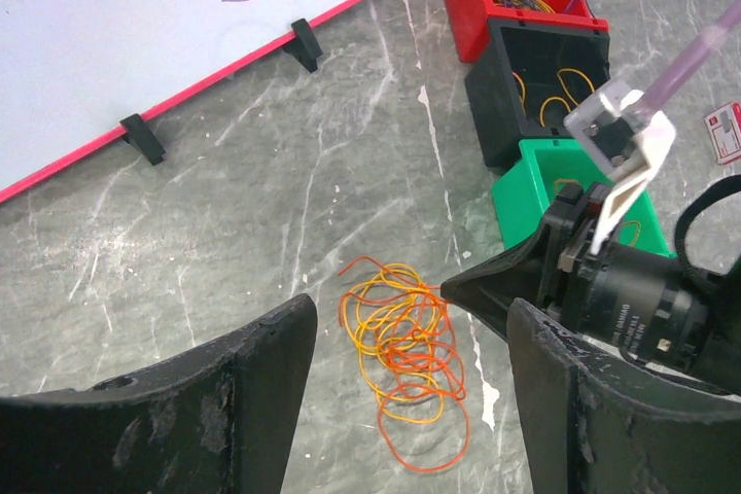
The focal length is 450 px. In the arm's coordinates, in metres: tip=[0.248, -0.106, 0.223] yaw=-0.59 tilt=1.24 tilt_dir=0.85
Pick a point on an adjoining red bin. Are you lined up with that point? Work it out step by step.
Adjoining red bin: at (470, 33)
Spot straight below the gripper: (319, 357)
Gap right in the image ≈ 0.113 m
Gap up in the image ≈ 0.311 m
Image right, in the arm's axes = (cos(yaw), sin(yaw)) = (cos(-0.59), sin(-0.59)) = (0.831, -0.556)
Image up, in the arm's axes = (-sin(yaw), cos(yaw)) = (0.556, 0.831)
Move = gap right × image right + gap up × image up = 0.113 × (0.831, -0.556) + 0.311 × (0.556, 0.831) = (0.267, 0.196) m
Goal = tip + move = (0.248, -0.106) + (0.267, 0.196) = (0.515, 0.090) m
Length of the move = √(0.267² + 0.196²) = 0.331 m
Lined up (within 0.02 m)? 0.331 ≥ 0.02, so no
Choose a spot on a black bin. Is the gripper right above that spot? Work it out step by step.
Black bin: at (537, 51)
Spot straight below the gripper: (319, 357)
Gap right in the image ≈ 0.178 m
Gap up in the image ≈ 0.296 m
Image right, in the arm's axes = (cos(yaw), sin(yaw)) = (cos(-0.59), sin(-0.59)) = (0.831, -0.556)
Image up, in the arm's axes = (-sin(yaw), cos(yaw)) = (0.556, 0.831)
Move = gap right × image right + gap up × image up = 0.178 × (0.831, -0.556) + 0.296 × (0.556, 0.831) = (0.312, 0.147) m
Goal = tip + move = (0.248, -0.106) + (0.312, 0.147) = (0.560, 0.041) m
Length of the move = √(0.312² + 0.147²) = 0.345 m
Lined up (within 0.02 m)? 0.345 ≥ 0.02, so no
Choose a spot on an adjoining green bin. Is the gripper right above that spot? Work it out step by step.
Adjoining green bin: at (556, 162)
Spot straight below the gripper: (319, 357)
Gap right in the image ≈ 0.186 m
Gap up in the image ≈ 0.173 m
Image right, in the arm's axes = (cos(yaw), sin(yaw)) = (cos(-0.59), sin(-0.59)) = (0.831, -0.556)
Image up, in the arm's axes = (-sin(yaw), cos(yaw)) = (0.556, 0.831)
Move = gap right × image right + gap up × image up = 0.186 × (0.831, -0.556) + 0.173 × (0.556, 0.831) = (0.251, 0.040) m
Goal = tip + move = (0.248, -0.106) + (0.251, 0.040) = (0.499, -0.066) m
Length of the move = √(0.251² + 0.040²) = 0.254 m
Lined up (within 0.02 m)? 0.254 ≥ 0.02, so no
